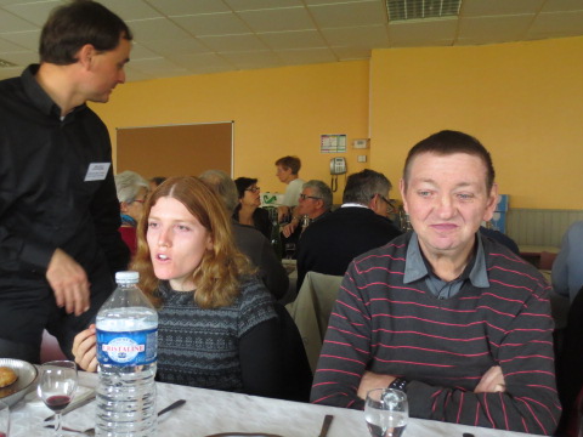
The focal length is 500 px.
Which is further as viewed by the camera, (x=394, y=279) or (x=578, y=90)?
(x=578, y=90)

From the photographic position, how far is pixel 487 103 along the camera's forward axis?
616 cm

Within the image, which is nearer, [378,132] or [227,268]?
[227,268]

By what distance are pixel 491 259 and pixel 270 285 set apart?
4.95ft

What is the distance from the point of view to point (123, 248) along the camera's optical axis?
2109 mm

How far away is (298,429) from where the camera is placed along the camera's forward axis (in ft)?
3.37

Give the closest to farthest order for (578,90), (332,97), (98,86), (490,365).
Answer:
(490,365)
(98,86)
(578,90)
(332,97)

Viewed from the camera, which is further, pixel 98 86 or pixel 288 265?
pixel 288 265

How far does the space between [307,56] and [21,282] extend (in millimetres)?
5629

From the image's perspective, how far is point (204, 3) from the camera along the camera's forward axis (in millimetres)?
4834

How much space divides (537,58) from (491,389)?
18.9 feet

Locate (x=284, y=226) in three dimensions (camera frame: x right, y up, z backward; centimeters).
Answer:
(-8, -9, -540)

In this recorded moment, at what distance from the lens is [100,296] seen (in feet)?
6.38

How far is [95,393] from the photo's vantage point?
1.15 m

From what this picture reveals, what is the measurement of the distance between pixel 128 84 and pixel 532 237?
6325mm

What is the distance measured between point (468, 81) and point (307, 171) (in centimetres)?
240

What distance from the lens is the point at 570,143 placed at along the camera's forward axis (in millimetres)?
5990

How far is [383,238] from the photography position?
9.07 ft

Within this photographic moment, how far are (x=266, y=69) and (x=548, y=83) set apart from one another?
3650mm

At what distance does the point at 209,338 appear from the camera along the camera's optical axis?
4.74 feet

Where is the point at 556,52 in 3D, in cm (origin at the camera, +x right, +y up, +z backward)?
(309, 193, -596)

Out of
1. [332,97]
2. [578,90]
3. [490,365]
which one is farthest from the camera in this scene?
[332,97]

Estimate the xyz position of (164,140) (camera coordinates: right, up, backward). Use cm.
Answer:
(-204, 125, -791)
